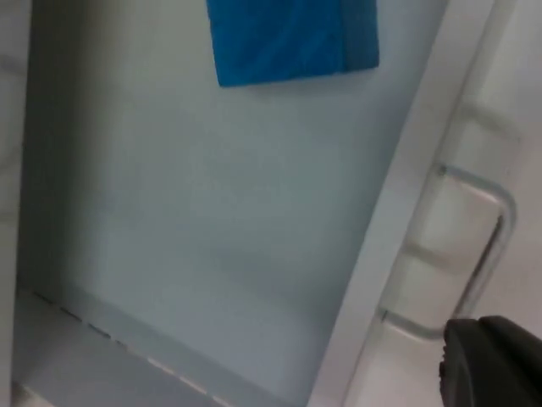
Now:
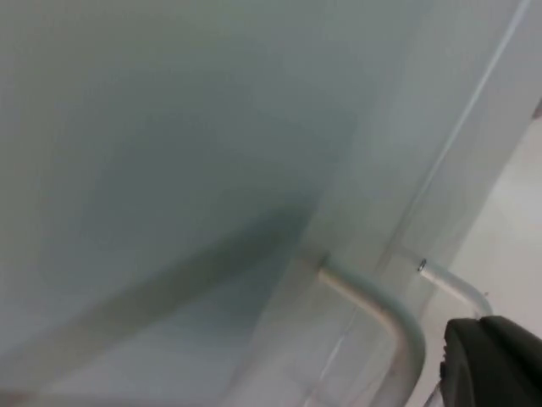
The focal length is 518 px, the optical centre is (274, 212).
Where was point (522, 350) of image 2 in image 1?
on the gripper
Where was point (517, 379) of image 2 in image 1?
on the gripper
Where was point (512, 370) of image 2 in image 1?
on the gripper
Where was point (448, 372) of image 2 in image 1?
on the gripper
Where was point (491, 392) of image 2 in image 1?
on the gripper
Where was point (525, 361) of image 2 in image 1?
on the gripper
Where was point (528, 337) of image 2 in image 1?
on the gripper
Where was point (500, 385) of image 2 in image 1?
on the gripper
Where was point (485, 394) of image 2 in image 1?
on the gripper
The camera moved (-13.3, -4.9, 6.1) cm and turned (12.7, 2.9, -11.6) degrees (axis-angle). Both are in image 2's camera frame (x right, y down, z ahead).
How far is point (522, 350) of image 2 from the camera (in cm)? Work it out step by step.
Same point in image 1: it moves with the camera, so can't triangulate
Estimated depth ≈ 10.0 cm
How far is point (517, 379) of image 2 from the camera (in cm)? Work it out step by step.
Same point in image 1: it moves with the camera, so can't triangulate
Estimated depth ≈ 8.9 cm
